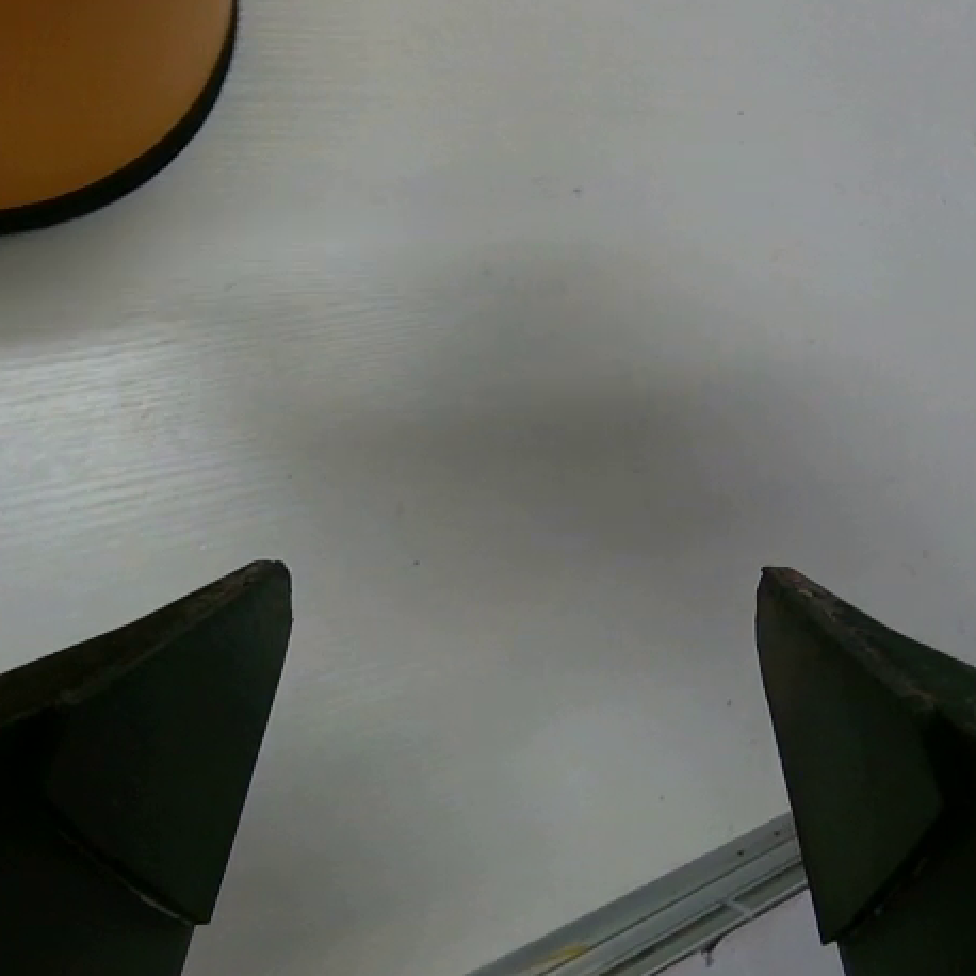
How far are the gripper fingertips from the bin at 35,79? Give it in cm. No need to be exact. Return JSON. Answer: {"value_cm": 22}
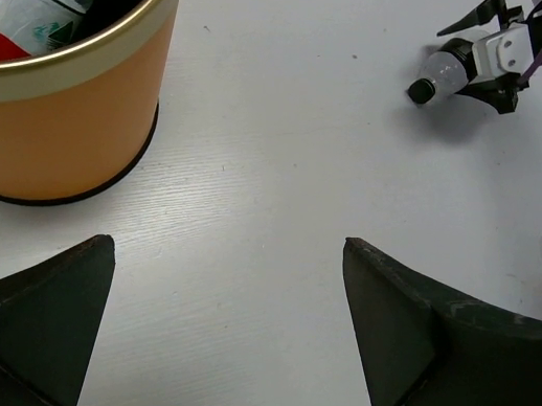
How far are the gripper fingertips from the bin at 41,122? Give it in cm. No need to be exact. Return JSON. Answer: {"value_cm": 14}
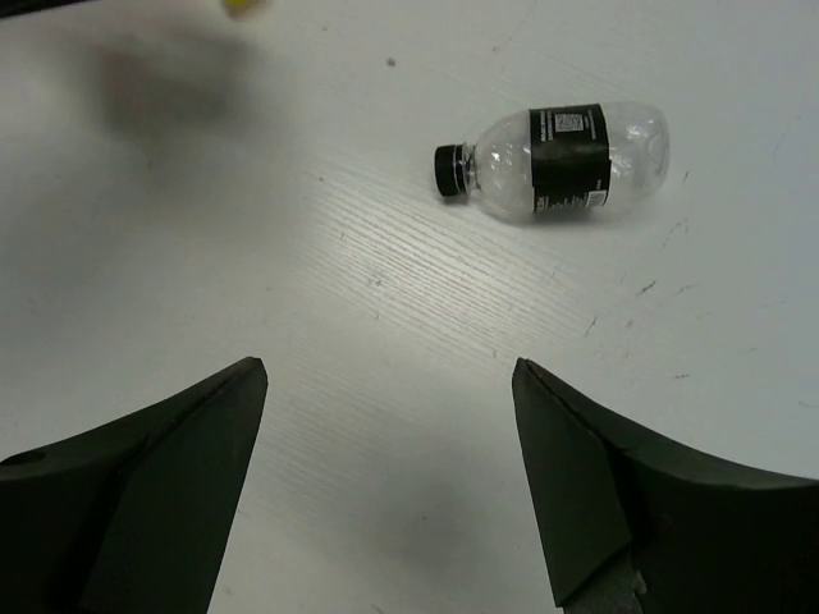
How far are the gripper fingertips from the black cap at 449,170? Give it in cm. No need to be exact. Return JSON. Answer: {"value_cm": 20}
